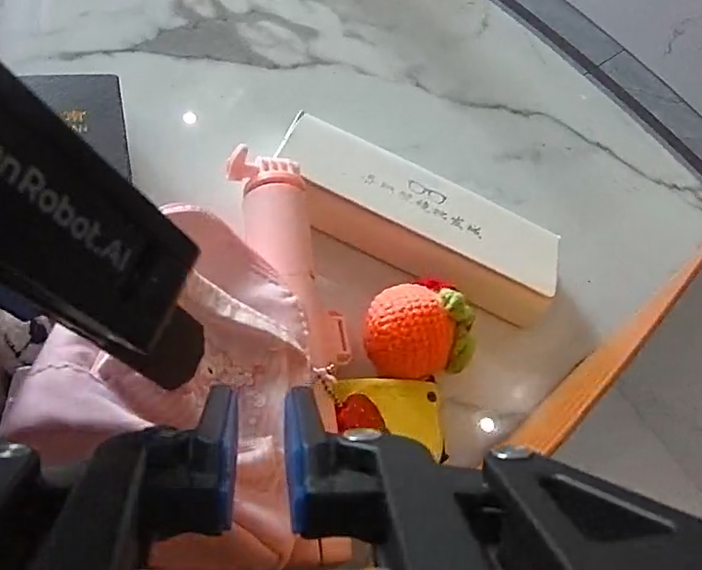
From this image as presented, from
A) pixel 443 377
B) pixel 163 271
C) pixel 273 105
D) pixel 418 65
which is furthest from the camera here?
pixel 418 65

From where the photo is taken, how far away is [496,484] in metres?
0.088

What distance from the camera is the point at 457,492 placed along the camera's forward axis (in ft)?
0.284

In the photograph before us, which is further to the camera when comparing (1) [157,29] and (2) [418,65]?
(2) [418,65]

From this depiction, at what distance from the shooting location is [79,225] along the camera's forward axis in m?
0.075

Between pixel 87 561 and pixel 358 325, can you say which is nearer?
pixel 87 561

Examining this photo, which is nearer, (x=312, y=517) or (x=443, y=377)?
(x=312, y=517)

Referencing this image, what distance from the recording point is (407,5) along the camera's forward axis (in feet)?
1.697

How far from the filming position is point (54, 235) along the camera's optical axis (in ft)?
0.239

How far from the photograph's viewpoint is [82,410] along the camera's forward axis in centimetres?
15.3

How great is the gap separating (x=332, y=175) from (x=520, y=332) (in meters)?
0.129

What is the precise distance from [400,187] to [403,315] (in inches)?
3.25

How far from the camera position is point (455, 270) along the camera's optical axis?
1.113 ft

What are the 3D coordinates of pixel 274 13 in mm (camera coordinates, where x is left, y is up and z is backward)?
(51, 188, -452)

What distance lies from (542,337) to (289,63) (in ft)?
0.746

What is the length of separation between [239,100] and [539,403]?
0.236 m

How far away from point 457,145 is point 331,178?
0.429 feet

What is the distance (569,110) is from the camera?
507 millimetres

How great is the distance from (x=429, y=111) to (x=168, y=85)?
0.170m

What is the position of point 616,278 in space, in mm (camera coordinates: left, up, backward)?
(-167, 2, -412)

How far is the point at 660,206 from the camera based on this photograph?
47.8cm

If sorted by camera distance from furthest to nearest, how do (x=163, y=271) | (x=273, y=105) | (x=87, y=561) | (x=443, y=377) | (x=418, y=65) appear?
(x=418, y=65), (x=273, y=105), (x=443, y=377), (x=163, y=271), (x=87, y=561)

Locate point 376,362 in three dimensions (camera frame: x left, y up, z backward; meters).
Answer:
(-0.011, -0.033, -0.296)
